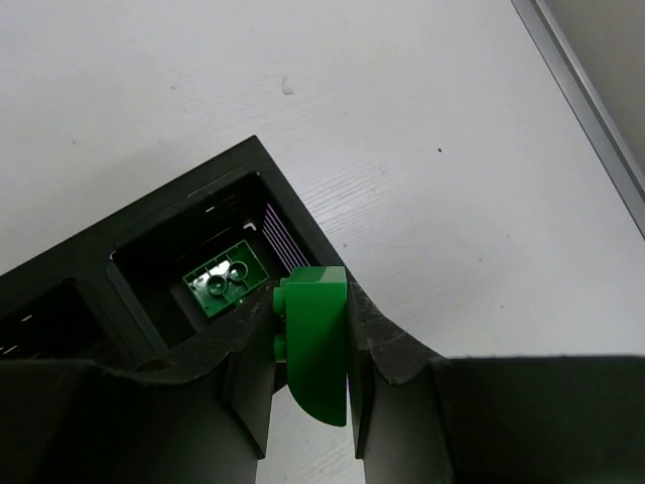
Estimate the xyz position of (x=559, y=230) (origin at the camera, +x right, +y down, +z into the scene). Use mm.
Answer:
(224, -16, 374)

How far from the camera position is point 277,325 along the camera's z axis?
0.442ft

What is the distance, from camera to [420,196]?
1.145ft

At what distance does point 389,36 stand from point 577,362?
398 millimetres

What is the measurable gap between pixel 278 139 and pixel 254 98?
0.041m

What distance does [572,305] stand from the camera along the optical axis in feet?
1.191

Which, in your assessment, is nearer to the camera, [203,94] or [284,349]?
[284,349]

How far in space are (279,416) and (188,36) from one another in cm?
31.7

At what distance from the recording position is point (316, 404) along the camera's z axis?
124 mm

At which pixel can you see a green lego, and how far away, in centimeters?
(316, 348), 12.3 centimeters

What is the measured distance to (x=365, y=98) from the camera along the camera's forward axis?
1.161 feet

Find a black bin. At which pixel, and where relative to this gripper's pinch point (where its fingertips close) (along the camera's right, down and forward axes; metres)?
(207, 190), offset (-0.049, -0.043, 0.033)

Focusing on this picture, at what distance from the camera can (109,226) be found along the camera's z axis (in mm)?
171

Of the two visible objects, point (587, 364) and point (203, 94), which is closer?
point (587, 364)

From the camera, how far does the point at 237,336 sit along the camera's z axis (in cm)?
9.2

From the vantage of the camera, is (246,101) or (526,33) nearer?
(246,101)

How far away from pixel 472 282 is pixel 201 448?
1.051ft

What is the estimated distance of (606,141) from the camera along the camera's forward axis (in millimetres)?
416

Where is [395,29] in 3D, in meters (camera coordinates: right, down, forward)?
(0.067, -0.208, 0.373)
